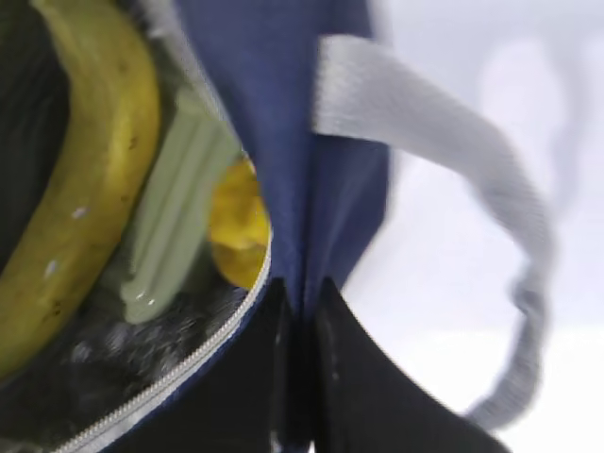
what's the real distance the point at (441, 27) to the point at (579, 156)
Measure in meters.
Approximately 0.095 m
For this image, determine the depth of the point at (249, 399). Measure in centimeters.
Approximately 6.8 cm
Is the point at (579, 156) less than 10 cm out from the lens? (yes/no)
No
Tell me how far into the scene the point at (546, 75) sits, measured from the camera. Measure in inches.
Approximately 8.7 in
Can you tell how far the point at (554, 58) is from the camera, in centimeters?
Approximately 21.9 cm
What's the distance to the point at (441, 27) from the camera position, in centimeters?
Approximately 24.6 cm
